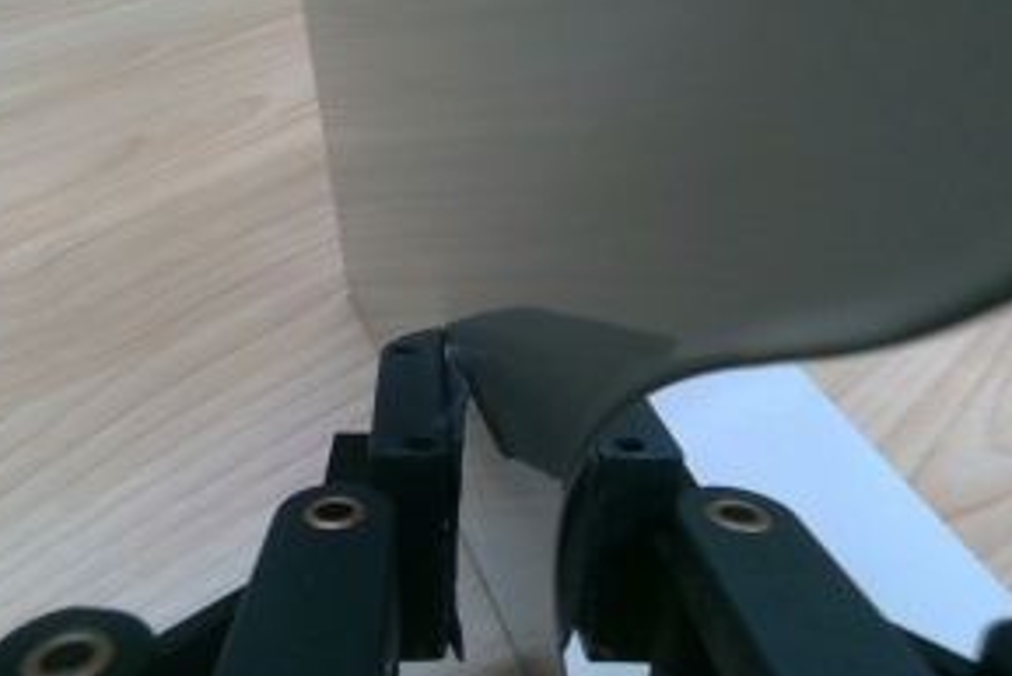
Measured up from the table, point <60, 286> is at 0 mm.
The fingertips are 44 mm off the table.
